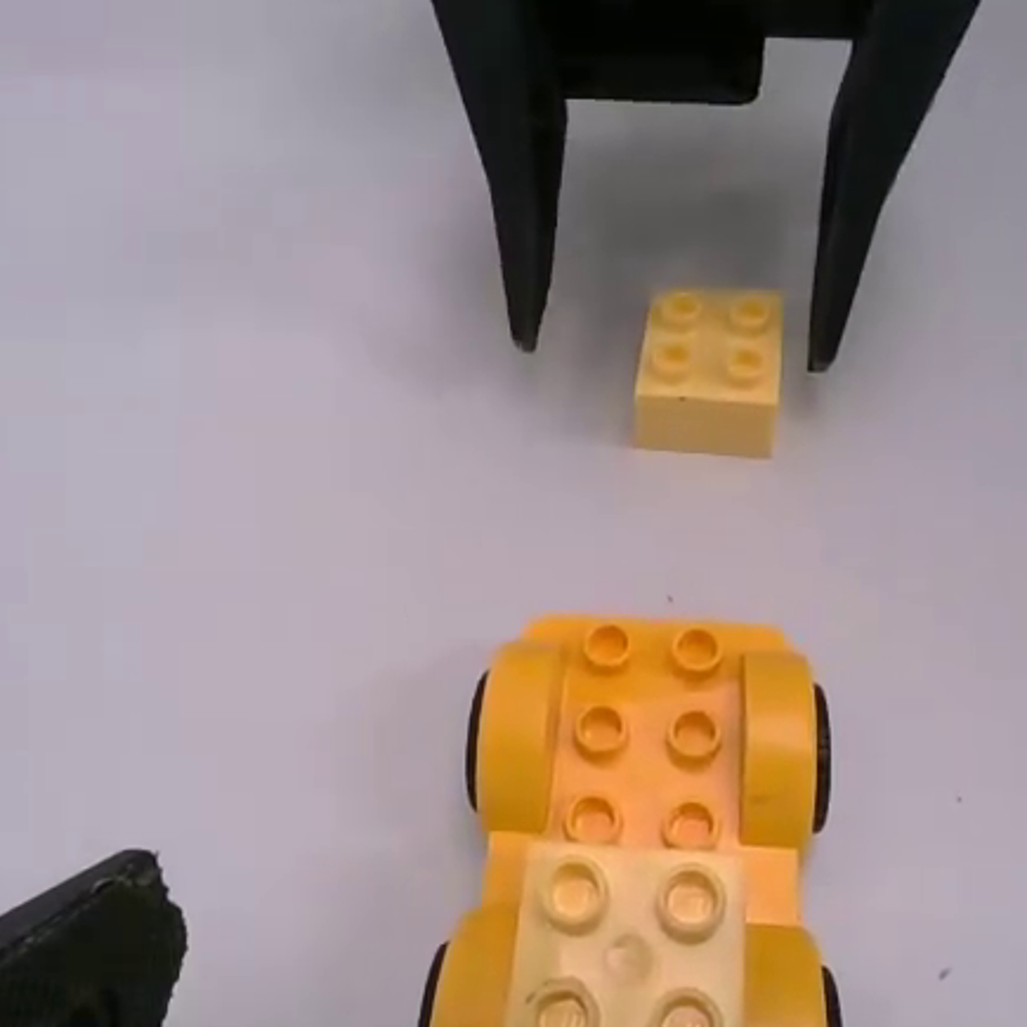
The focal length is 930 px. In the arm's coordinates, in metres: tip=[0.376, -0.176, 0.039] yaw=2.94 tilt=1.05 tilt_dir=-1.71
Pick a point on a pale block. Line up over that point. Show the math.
Pale block: at (624, 1004)
Where the gripper would land: (649, 973)
Error right in the image ≈ -0.003 m
Error up in the image ≈ -0.004 m
Image right, in the arm's axes = (cos(yaw), sin(yaw)) = (cos(2.94), sin(2.94)) = (-0.980, 0.200)
Image up, in the arm's axes = (-sin(yaw), cos(yaw)) = (-0.200, -0.980)
Move = error right × image right + error up × image up = -0.003 × (-0.980, 0.200) + (-0.004) × (-0.200, -0.980) = (0.004, 0.003) m
Goal = tip + move = (0.376, -0.176) + (0.004, 0.003) = (0.380, -0.173) m
Distance to move = √(0.004² + 0.003²) = 0.005 m
Lined up to begin with (within 0.02 m)? 0.005 < 0.02, so yes
